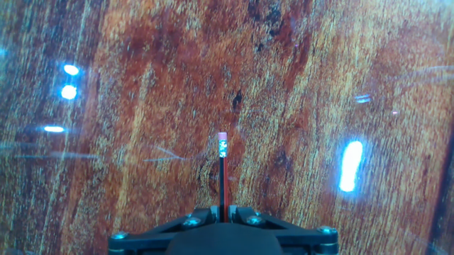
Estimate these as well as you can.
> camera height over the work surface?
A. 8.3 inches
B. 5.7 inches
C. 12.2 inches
C. 12.2 inches
